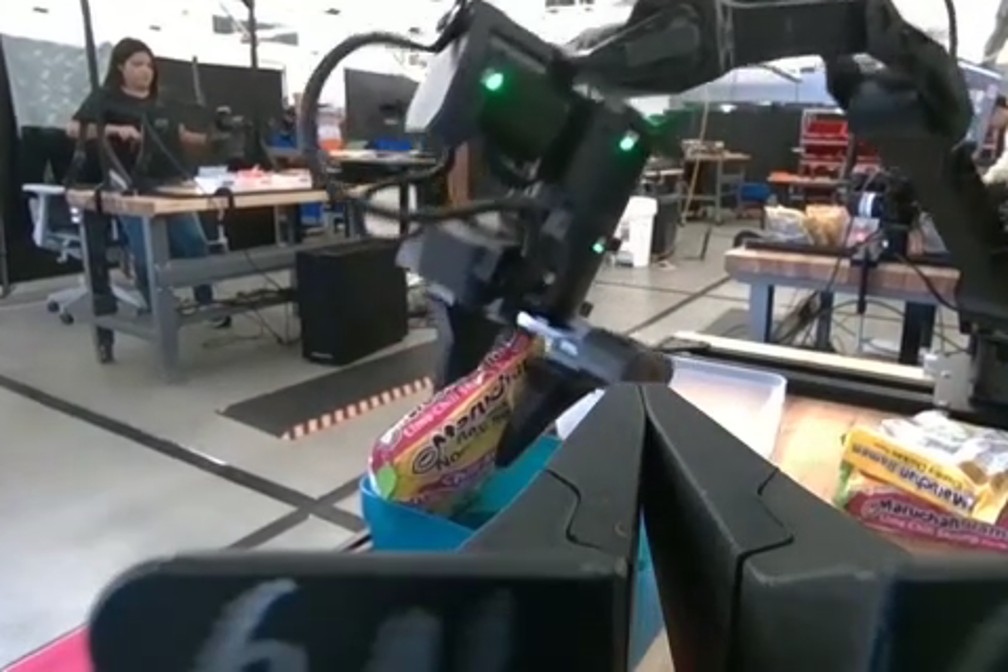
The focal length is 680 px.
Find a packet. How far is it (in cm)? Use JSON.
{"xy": [432, 460], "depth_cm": 37.2}
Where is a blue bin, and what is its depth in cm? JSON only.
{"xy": [402, 527], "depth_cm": 36.5}
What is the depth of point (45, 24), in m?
4.333
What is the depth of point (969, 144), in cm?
52.4
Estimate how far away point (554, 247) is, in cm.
36.8
